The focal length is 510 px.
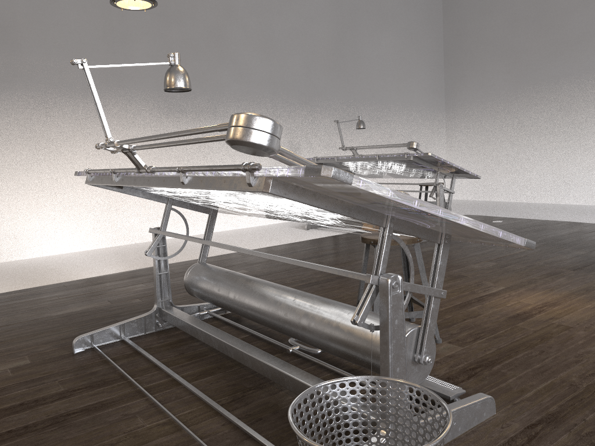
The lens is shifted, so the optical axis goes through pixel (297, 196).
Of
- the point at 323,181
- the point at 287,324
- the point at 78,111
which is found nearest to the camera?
the point at 323,181

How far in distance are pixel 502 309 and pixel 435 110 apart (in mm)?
7009

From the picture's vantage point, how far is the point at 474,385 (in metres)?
2.03

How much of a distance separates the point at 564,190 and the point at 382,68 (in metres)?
3.46

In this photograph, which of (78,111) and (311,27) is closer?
(78,111)

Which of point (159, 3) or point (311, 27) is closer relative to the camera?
point (159, 3)

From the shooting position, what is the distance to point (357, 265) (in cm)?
435

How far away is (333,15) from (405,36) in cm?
167

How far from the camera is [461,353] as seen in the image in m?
2.35

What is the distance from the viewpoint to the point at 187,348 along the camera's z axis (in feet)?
8.48

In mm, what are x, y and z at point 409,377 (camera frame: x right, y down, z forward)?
(364, 586, 1665)

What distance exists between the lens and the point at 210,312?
9.75 ft

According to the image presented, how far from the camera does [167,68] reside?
6314 mm

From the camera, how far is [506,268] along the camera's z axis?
3.96 m

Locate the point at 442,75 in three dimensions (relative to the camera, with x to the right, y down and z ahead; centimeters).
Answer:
(269, -225, 956)

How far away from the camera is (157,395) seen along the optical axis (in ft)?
6.80

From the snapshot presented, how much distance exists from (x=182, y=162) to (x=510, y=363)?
4999 mm

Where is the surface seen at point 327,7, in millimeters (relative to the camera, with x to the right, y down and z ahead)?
(455, -2875, 7828)

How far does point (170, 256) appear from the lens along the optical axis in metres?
2.84

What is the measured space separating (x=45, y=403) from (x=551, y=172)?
8002 millimetres

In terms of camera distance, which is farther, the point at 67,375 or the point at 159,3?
the point at 159,3

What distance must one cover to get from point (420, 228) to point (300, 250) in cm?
355

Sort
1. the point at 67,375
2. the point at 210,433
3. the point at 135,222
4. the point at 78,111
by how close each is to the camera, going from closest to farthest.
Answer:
1. the point at 210,433
2. the point at 67,375
3. the point at 78,111
4. the point at 135,222
